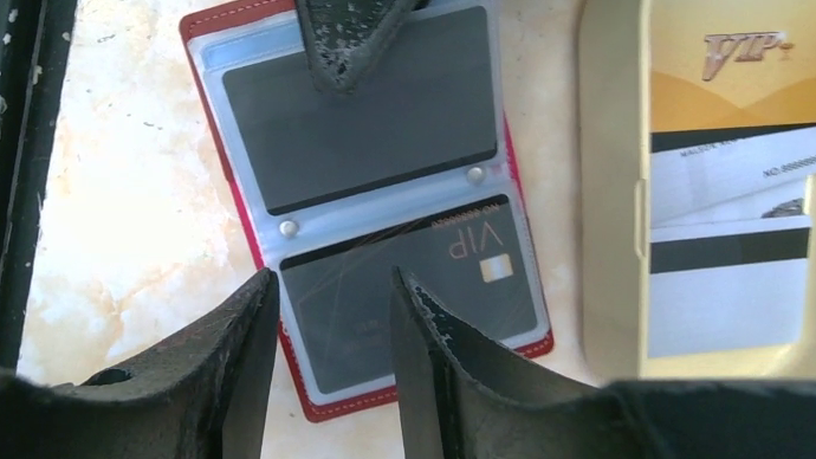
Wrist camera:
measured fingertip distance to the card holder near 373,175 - 1.8 in
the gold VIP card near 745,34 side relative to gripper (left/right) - right
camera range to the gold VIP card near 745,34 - 7.0 in
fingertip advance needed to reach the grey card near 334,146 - 1.9 in
